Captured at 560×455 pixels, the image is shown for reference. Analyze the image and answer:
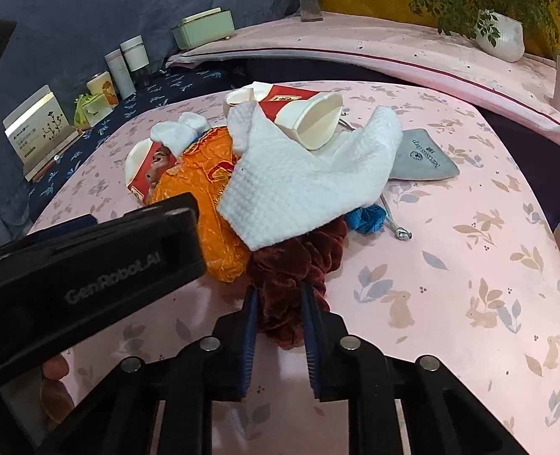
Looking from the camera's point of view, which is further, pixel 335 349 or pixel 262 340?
pixel 262 340

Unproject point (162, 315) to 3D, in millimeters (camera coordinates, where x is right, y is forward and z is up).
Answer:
(-78, 153, -58)

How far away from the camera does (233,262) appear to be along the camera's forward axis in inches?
5.40

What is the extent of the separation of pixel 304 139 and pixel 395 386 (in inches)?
6.10

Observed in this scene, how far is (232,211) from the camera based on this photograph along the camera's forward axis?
0.405ft

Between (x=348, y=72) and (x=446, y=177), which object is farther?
(x=348, y=72)

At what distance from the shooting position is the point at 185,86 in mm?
598

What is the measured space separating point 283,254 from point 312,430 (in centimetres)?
9.0

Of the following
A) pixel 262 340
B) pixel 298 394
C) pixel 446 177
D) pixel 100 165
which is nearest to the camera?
pixel 298 394

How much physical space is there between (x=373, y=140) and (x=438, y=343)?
0.123 metres

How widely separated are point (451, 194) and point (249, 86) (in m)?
0.195

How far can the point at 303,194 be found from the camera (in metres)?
0.120

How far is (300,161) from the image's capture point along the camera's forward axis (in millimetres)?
137

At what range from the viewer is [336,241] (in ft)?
0.465

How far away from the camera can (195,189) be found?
0.148 m

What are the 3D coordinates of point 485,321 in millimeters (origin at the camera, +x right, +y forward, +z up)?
(120, 110, -55)

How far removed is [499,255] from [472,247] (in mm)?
24

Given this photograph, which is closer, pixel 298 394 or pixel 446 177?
pixel 298 394

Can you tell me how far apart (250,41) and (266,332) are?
641 mm

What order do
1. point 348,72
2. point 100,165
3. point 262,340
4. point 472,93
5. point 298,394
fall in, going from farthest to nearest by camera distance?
point 348,72 → point 100,165 → point 472,93 → point 262,340 → point 298,394

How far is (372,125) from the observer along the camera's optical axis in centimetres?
15.6

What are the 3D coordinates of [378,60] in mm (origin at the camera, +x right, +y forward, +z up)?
(163, 346, 278)

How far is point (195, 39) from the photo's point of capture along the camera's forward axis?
654mm
